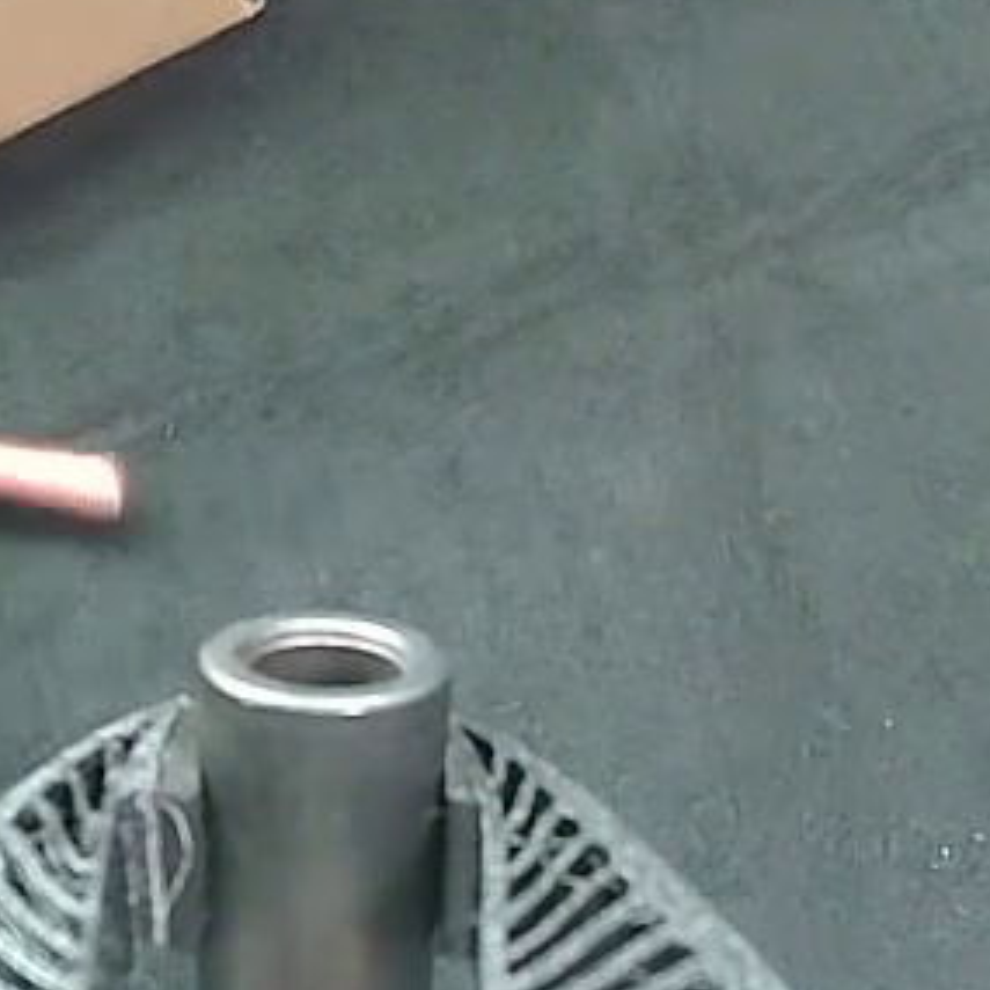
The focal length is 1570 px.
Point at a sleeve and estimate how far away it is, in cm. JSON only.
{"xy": [321, 922], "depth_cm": 12.1}
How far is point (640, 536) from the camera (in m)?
0.262
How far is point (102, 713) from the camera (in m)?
0.272
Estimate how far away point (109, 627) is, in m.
0.278
